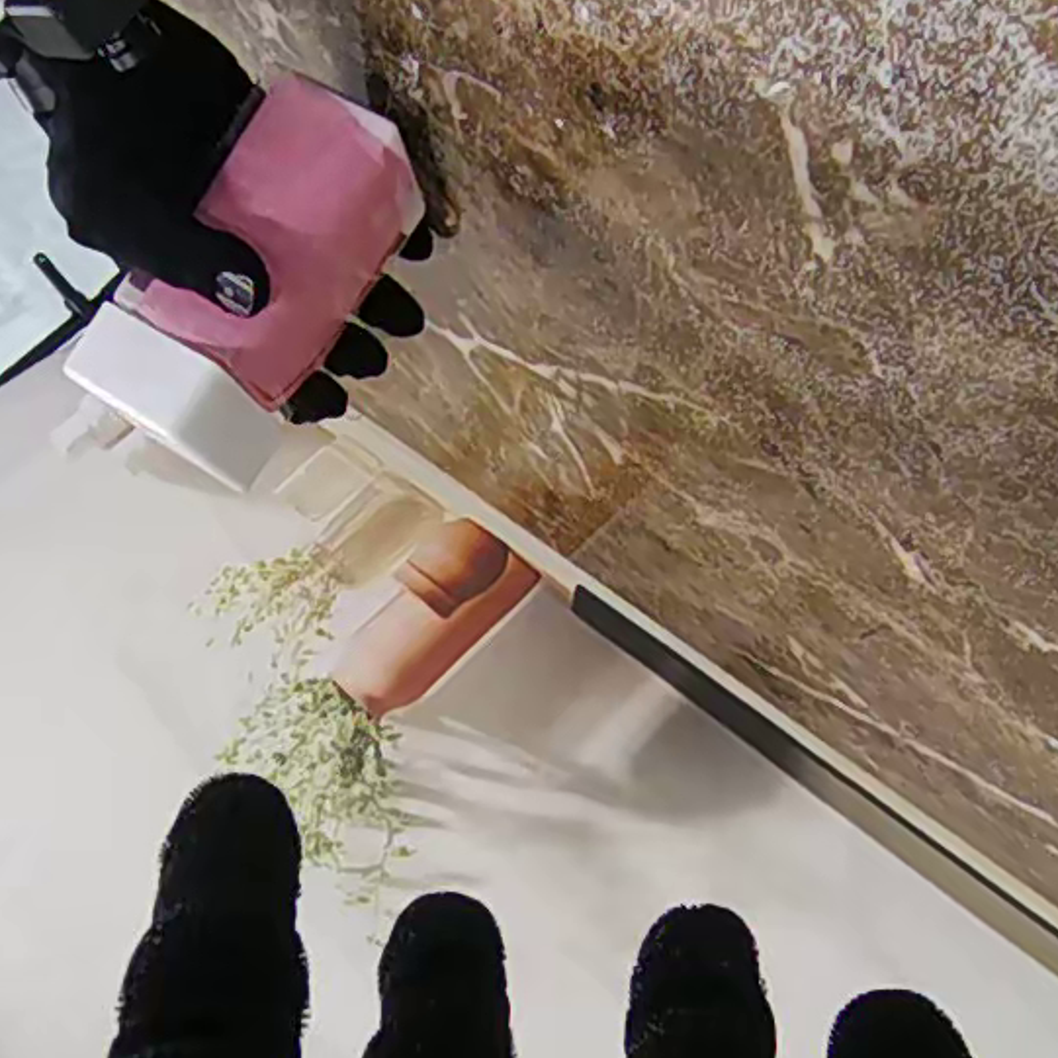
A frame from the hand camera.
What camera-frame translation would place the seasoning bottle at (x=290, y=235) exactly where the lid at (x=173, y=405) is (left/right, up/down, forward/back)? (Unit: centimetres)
4.2 centimeters to the left / 5.9 centimeters down / 0.3 centimeters forward
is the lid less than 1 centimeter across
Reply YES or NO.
NO
